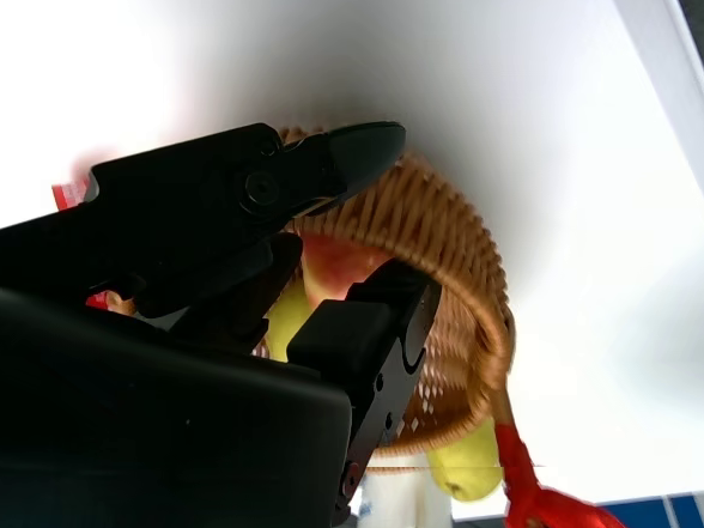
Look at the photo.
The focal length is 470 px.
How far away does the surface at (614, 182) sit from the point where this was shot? around 0.246 m
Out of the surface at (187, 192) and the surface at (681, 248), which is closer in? the surface at (187, 192)
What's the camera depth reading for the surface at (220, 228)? around 0.079 m
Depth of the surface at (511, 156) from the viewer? around 0.240 m
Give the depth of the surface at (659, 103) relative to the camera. around 0.210 m
